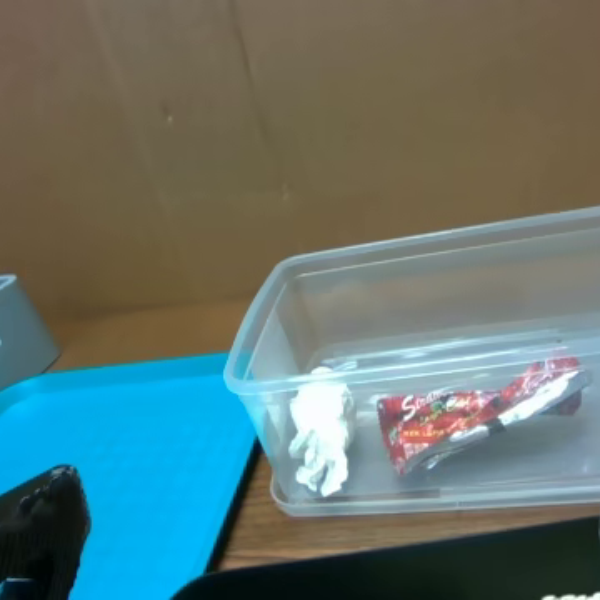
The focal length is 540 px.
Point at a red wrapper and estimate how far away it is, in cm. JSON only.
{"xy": [434, 424], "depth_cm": 29.7}
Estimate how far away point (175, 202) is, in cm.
62.4
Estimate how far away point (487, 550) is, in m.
0.247
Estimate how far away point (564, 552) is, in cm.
24.6
